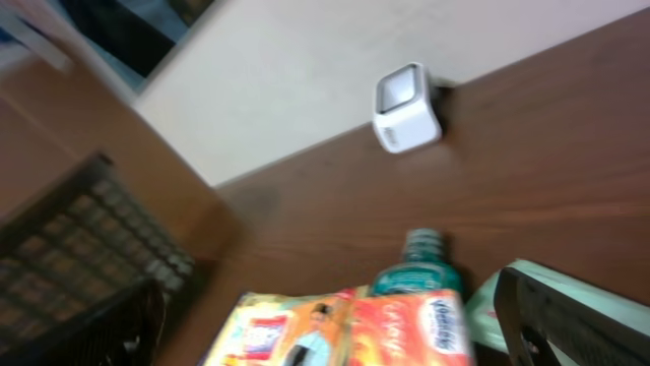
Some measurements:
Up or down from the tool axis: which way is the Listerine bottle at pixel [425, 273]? Down.
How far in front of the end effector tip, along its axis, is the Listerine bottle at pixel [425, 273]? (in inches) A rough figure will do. 5 in.
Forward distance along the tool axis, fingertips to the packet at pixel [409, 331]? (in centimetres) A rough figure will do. 8 cm.
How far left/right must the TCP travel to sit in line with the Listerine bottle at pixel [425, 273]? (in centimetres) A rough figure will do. 8 cm right.
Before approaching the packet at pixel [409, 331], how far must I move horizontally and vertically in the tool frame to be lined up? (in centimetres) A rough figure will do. 5 cm right / 10 cm down.
